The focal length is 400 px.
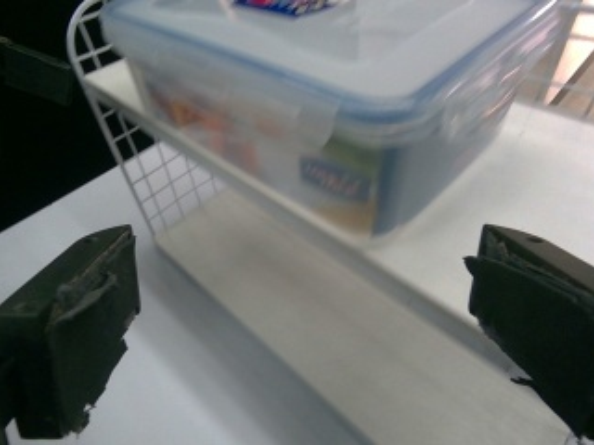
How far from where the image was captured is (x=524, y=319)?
0.266 ft

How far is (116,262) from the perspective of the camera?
0.082m

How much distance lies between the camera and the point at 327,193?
0.167 m

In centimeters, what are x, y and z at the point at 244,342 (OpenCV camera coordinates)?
(-4.8, 10.8, 36.3)

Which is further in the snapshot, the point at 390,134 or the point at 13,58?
the point at 13,58

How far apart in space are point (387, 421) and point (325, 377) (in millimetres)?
54

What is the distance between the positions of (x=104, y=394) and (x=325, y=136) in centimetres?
31.8

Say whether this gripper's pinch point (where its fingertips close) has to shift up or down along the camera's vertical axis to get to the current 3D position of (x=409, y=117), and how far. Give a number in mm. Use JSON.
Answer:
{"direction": "up", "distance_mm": 38}

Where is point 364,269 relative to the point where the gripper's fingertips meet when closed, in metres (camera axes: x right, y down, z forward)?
(0.027, 0.013, 0.057)

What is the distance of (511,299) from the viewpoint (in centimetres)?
8.4

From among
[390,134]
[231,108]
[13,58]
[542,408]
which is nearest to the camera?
[390,134]

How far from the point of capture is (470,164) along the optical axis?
203mm

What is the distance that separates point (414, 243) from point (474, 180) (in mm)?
55

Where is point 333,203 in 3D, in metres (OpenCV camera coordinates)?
(0.015, -0.008, 0.168)

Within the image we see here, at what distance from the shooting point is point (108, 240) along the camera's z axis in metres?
0.084

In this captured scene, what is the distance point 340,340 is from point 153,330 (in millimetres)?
177

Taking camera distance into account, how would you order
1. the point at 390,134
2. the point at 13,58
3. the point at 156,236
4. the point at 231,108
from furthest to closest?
the point at 156,236, the point at 13,58, the point at 231,108, the point at 390,134

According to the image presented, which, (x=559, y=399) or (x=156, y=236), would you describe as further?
(x=156, y=236)

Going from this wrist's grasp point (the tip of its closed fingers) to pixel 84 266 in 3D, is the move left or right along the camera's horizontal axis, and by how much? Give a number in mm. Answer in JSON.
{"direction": "left", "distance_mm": 41}

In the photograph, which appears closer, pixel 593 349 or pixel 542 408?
pixel 593 349

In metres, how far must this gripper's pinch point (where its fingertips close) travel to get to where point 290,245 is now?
0.307

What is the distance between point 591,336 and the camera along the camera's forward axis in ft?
0.220

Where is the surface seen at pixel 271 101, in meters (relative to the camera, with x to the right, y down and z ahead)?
(-0.009, -0.045, 0.149)

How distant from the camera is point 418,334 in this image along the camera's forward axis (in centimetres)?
34.2

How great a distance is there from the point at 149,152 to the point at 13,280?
245mm

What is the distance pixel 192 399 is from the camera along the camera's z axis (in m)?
0.330

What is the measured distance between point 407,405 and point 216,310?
18.8cm
